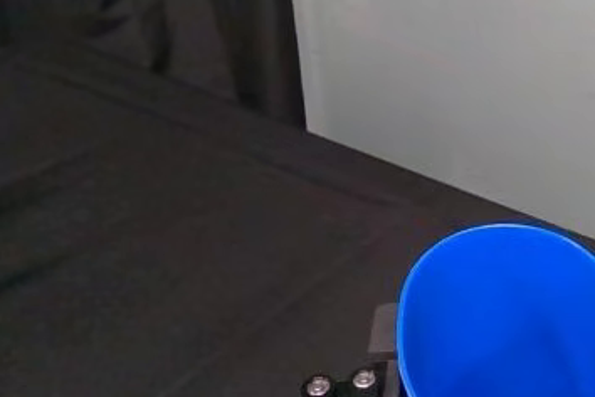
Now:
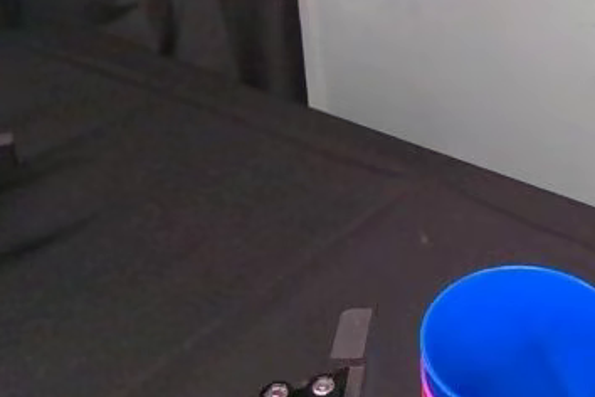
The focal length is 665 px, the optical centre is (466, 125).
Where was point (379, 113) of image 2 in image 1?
[377, 126]
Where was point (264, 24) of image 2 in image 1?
[260, 36]
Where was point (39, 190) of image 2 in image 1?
[17, 223]
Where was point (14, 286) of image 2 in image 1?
out of view
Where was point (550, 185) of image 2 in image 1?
[552, 201]
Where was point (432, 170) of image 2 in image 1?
[425, 199]
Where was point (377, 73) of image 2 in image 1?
[375, 85]
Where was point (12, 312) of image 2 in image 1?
out of view
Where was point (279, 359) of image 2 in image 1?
out of view
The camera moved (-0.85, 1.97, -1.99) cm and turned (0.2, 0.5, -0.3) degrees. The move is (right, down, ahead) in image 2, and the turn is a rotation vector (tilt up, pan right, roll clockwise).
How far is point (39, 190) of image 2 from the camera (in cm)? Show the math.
Same point in image 1: (17, 223)
Lens distortion: too large to triangulate
Depth by eye: about 46.1 cm
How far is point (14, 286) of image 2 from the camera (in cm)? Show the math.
Same point in image 1: out of view, so can't triangulate
Depth by eye: about 37.1 cm
